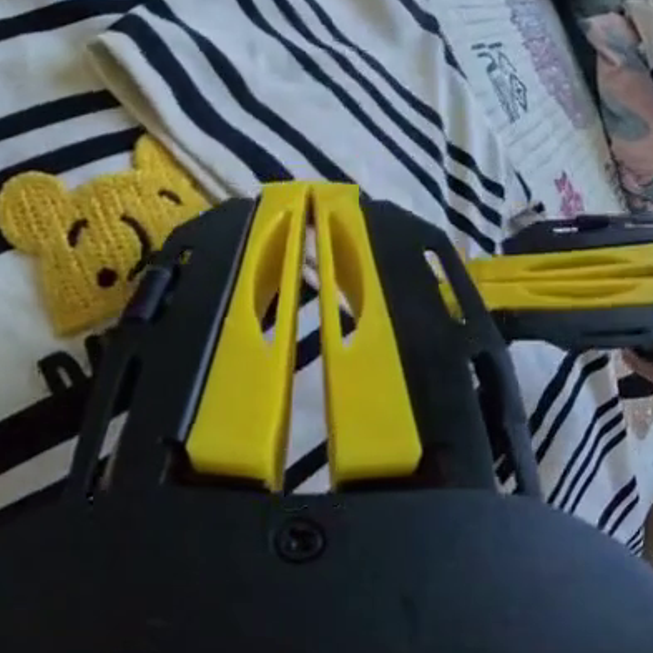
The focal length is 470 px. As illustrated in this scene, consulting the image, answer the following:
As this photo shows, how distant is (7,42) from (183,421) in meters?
0.135

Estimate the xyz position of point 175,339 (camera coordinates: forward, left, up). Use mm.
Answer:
(81, 26, -3)

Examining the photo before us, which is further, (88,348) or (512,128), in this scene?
(512,128)

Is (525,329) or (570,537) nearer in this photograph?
(570,537)

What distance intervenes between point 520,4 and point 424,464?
18.52 inches

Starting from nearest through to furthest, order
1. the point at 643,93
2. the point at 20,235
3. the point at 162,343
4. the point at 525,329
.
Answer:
the point at 162,343
the point at 20,235
the point at 525,329
the point at 643,93

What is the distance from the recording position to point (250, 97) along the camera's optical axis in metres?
0.161

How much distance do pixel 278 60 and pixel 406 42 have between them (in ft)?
0.317

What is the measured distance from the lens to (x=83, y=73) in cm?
12.5

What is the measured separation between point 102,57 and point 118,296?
0.080m

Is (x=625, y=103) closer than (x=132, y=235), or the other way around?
(x=132, y=235)

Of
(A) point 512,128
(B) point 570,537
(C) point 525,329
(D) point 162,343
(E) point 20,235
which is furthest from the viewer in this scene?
(A) point 512,128

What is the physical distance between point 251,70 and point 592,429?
315mm

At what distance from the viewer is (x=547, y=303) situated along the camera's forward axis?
0.509 feet

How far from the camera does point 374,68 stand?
0.208 meters

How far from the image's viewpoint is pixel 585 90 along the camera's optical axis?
1.401 ft

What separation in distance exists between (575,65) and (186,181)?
0.488 metres

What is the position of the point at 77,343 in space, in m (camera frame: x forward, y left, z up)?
(0.124, 0.070, -0.008)

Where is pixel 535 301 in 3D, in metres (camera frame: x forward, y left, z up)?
(0.157, -0.073, 0.006)

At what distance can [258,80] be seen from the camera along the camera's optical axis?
0.166m

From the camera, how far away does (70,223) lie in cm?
12.3

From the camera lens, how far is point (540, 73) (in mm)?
351

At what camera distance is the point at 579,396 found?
0.297m
